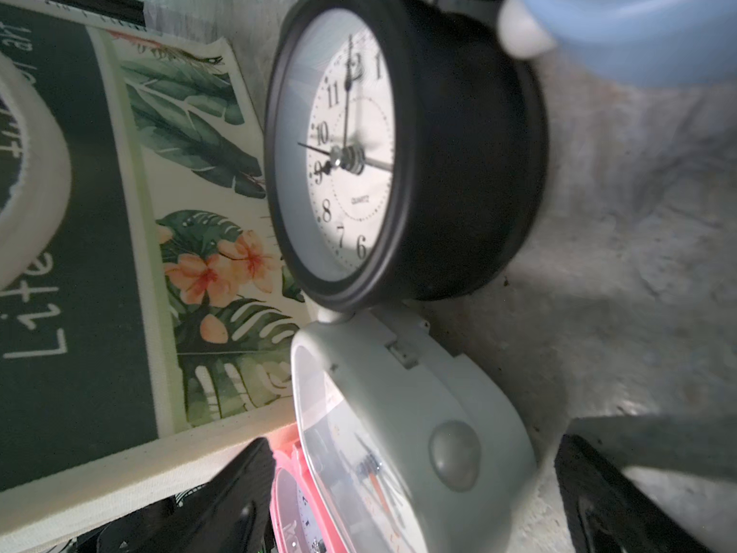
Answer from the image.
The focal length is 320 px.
I'm aiming for the canvas bag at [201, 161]: left or right from here?
a: right
b: left
b

How do I reposition the tool tip sideways and up or down so it's aimed at the white alarm clock in millimeters?
Left by 1 millimetre; up by 19 millimetres

From the camera's perspective on the wrist, up or down to point at the canvas bag?
a: up
b: down
a

What's the along-axis gap between the gripper tips and the canvas bag?
a: 72 millimetres
b: 37 millimetres
c: 140 millimetres
c

